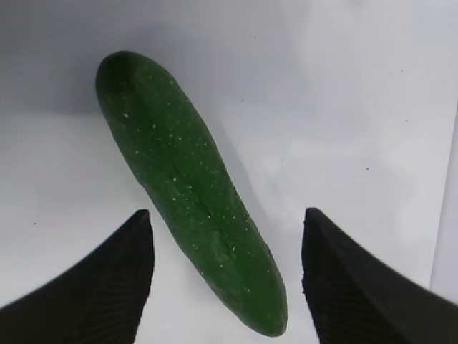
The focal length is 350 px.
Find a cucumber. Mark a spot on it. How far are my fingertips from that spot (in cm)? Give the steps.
Where the fingertips would meet: at (227, 233), depth ≈ 12.1 cm
Cucumber: at (162, 137), depth ≈ 16.0 cm
Forward = object depth − fingertip depth = 16.0 − 12.1 = 3.9 cm
Right of the fingertips ≈ -3.0 cm
Down from the fingertips ≈ -3.5 cm
Straight-line distance = √(forward² + right² + down²) = √(3.9² + (-3.0)² + (-3.5)²) = 6.0 cm
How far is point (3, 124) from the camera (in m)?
0.17
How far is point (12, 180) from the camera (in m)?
0.17
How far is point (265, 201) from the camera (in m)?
0.23
